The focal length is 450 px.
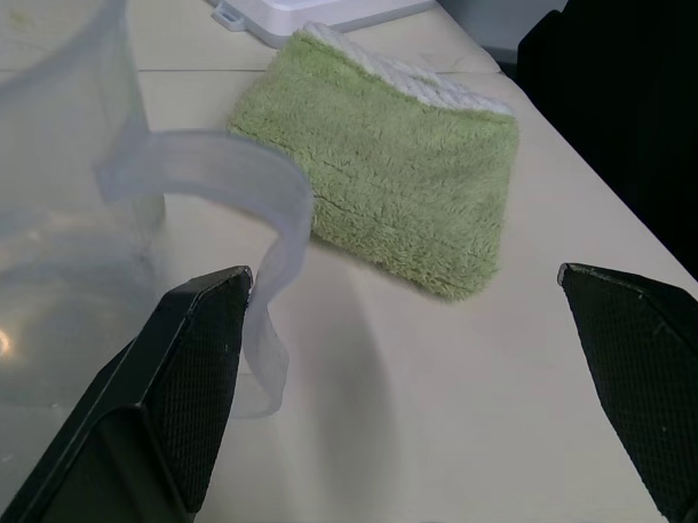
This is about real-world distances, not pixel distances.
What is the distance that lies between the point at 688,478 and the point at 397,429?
0.09 metres

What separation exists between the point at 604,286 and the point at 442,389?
0.279ft

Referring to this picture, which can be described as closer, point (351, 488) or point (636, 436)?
point (636, 436)

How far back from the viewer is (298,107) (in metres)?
0.20

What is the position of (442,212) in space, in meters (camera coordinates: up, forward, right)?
(0.022, 0.199, 0.041)

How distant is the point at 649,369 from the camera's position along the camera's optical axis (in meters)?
0.07

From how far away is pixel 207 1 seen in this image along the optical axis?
0.959 ft

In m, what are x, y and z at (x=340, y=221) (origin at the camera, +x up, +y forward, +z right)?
(0.016, 0.175, -0.003)

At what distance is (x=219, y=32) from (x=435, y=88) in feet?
0.45

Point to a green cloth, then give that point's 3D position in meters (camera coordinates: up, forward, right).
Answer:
(390, 200), at (0.025, 0.186, 0.017)

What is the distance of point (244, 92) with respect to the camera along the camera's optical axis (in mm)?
239

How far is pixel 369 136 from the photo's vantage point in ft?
0.66

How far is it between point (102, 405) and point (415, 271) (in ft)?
0.46

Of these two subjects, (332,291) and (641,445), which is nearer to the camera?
(641,445)

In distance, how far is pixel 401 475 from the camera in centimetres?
13.7

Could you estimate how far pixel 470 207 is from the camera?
8.20 inches

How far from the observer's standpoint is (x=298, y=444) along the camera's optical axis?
0.13 m

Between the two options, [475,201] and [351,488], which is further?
[475,201]
